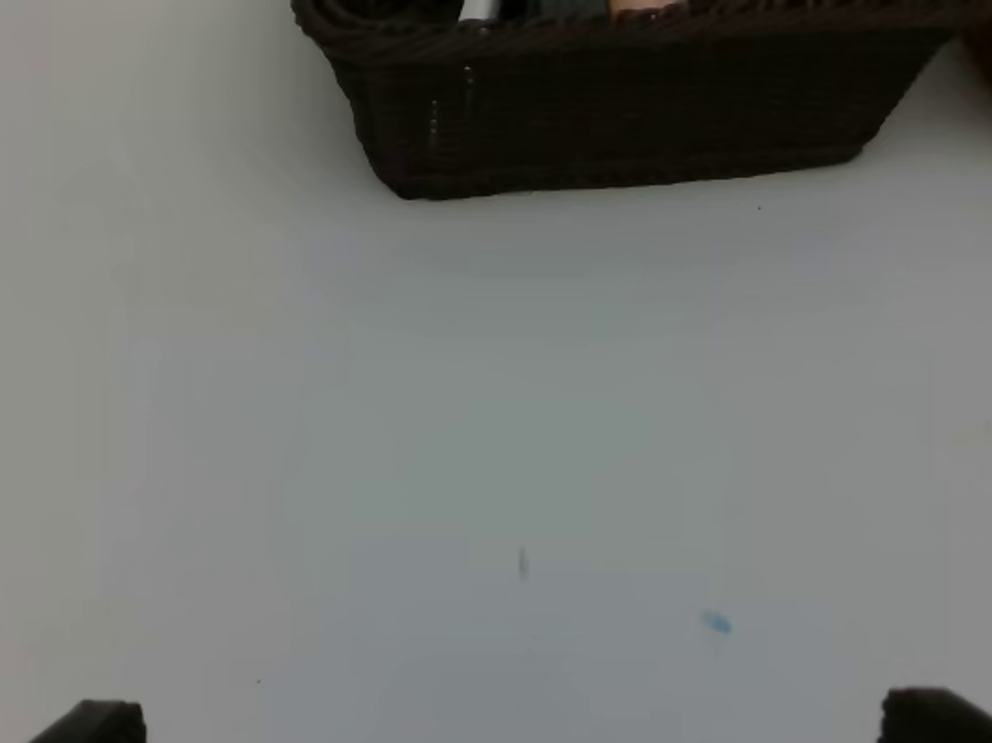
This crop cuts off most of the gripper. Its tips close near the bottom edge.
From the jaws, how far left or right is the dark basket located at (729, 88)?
Right by 106mm.
